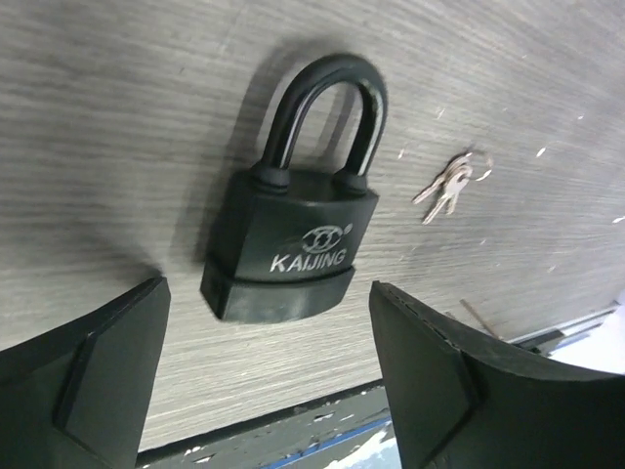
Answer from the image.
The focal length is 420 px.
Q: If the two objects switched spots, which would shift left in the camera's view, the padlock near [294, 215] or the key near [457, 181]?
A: the key
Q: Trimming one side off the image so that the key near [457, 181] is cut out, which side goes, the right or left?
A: right
